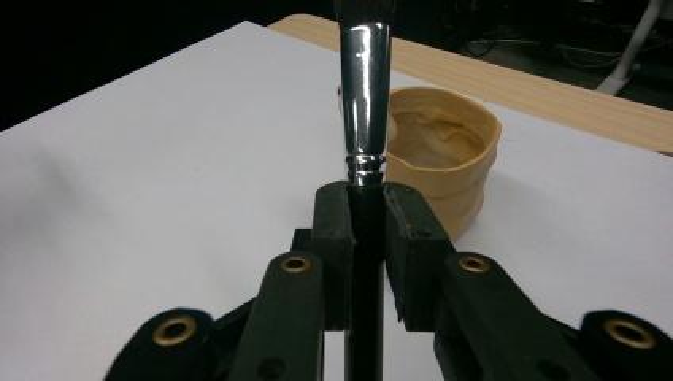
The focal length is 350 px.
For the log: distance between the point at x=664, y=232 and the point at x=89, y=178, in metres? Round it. Approx. 0.45 m.
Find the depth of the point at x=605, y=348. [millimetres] Approx. 52 mm.
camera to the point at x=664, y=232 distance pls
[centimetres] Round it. Approx. 21 cm.
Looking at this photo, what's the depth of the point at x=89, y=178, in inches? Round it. Approx. 13 in.
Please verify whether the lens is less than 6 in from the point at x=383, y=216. Yep.
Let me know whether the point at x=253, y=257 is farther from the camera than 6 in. Yep.
